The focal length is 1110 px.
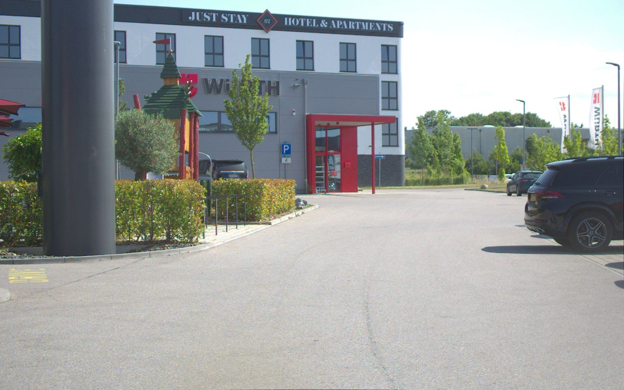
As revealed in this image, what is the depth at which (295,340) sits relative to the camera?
1018 cm

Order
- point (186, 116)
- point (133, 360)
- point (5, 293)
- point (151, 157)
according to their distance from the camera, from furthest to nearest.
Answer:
1. point (186, 116)
2. point (151, 157)
3. point (5, 293)
4. point (133, 360)

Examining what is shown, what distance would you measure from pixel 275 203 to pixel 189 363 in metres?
20.9

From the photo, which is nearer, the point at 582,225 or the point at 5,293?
the point at 5,293

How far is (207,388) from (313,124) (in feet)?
176

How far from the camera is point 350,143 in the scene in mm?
66904

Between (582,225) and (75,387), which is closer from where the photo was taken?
(75,387)

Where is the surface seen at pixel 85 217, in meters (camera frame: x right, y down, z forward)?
(-3.72, 0.43, 18.47)

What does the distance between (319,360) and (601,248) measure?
41.0 feet

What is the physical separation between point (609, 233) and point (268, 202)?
1112cm

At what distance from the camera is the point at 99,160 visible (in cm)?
1858

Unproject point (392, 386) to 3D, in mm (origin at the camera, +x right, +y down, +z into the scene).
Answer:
(593, 1405, 8046)

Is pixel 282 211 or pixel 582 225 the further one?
pixel 282 211

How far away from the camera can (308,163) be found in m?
61.3

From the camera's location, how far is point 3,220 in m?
20.0

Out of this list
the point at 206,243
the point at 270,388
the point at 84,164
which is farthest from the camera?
the point at 206,243

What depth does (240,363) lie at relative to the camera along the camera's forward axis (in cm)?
875

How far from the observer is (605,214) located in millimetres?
20281

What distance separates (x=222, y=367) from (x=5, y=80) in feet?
158

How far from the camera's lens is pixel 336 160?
6653cm

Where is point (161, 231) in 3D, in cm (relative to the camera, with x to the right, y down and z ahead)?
(-272, 74, 2041)

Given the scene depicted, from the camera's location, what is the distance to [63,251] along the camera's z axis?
18.5m

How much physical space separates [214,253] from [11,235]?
3.87 meters
